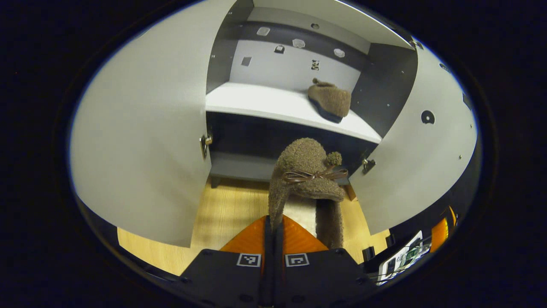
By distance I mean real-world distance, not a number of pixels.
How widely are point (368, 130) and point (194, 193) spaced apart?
53.8 centimetres

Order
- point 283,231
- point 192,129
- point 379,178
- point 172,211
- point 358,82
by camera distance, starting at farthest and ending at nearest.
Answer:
point 358,82
point 379,178
point 192,129
point 172,211
point 283,231

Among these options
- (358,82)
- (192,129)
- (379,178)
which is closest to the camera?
(192,129)

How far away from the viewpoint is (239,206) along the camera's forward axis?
0.419 metres

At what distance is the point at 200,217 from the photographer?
0.350 meters

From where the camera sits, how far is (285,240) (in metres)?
0.089

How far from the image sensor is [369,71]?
0.354 meters

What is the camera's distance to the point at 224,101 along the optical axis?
0.288m

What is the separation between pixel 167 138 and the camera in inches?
5.50

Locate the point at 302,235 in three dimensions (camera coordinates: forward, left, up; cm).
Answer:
(9.6, -2.5, -7.8)

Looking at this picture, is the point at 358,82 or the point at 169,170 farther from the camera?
the point at 358,82

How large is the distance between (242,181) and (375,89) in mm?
659

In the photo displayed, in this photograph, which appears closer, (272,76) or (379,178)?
(379,178)

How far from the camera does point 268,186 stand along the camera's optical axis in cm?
50.8

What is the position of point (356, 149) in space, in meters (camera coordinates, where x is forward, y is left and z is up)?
(0.460, -0.322, 0.024)

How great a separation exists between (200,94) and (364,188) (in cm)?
54.5

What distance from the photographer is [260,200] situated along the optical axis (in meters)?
0.456

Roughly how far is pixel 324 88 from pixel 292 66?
24.7cm

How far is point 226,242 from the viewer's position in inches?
12.20

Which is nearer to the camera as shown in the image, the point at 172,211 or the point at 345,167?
the point at 172,211

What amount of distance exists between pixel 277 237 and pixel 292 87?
57.4 centimetres

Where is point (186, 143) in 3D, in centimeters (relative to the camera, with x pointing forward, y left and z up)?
(20.1, 15.0, 2.1)

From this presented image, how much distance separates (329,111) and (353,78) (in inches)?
14.18
